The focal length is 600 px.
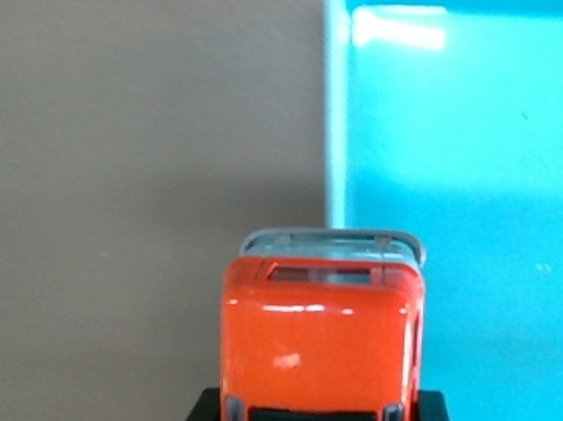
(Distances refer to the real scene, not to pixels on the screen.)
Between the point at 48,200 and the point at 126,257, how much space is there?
0.053 meters

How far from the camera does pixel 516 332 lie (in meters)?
0.332

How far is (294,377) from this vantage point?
13.2 cm

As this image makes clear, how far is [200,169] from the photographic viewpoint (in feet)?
1.105

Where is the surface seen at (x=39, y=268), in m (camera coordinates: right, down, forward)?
(-0.135, 0.033, 0.356)

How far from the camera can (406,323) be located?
12.8cm

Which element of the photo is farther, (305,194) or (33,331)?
(33,331)

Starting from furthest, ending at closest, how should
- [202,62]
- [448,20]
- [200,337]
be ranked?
[200,337], [202,62], [448,20]

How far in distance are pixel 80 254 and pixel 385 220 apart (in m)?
0.172

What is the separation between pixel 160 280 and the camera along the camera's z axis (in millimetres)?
350

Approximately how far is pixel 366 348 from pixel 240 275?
0.034 m

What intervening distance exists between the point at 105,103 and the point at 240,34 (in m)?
0.082

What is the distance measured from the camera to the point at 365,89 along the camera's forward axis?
0.319 meters

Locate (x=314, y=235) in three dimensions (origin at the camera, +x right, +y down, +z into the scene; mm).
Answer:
(10, 7, 168)

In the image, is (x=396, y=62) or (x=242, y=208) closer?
(x=396, y=62)

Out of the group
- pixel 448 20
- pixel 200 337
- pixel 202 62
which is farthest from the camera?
pixel 200 337

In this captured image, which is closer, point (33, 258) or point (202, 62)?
point (202, 62)

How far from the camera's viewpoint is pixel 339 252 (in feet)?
0.495

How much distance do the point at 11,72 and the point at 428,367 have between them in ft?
0.928

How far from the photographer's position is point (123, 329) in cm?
35.7

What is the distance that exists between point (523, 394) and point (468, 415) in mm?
35

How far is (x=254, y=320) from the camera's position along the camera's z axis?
0.133 m

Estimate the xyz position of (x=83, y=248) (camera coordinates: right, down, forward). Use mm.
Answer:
(-109, 21, 351)
